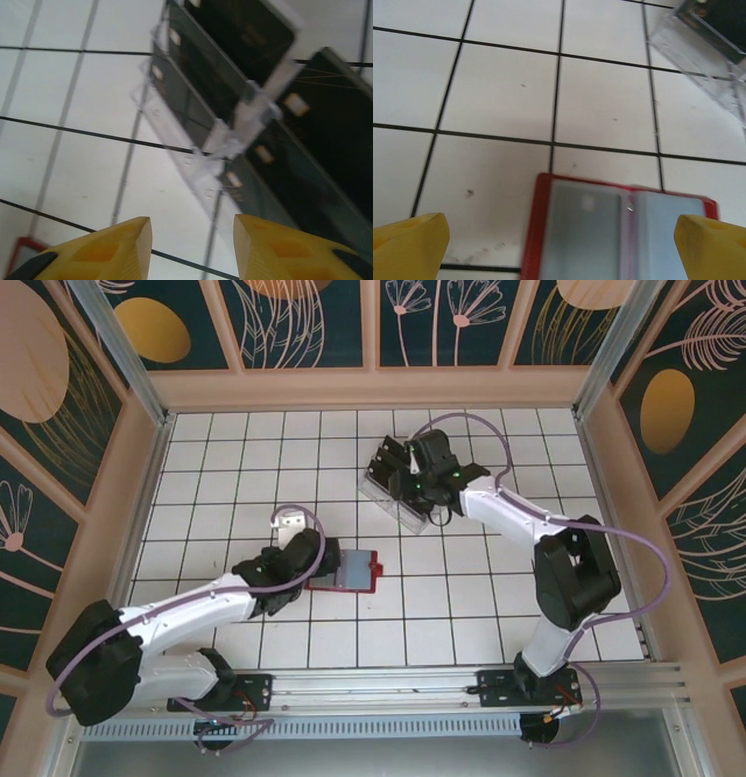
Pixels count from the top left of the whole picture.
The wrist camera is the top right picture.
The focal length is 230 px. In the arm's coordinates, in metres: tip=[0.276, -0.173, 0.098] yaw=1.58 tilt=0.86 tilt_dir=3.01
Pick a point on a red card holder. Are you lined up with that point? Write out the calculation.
Red card holder: pixel (605, 227)
Where the gripper would land, going straight down: (541, 229)
Error right in the picture: about 0.050 m
Error up in the picture: about 0.002 m
Picture right, in the arm's axes = (cos(yaw), sin(yaw)) = (cos(1.58), sin(1.58)) = (-0.009, 1.000)
Picture up, in the arm's axes = (-sin(yaw), cos(yaw)) = (-1.000, -0.009)
Move = error right * picture right + error up * picture up = 0.050 * (-0.009, 1.000) + 0.002 * (-1.000, -0.009) = (-0.002, 0.050) m
Target = tip + move = (0.276, -0.173) + (-0.002, 0.050) = (0.274, -0.123) m
Distance to move = sqrt((-0.002)^2 + 0.050^2) = 0.050 m
Lined up (within 0.02 m)? 0.050 >= 0.02, so no
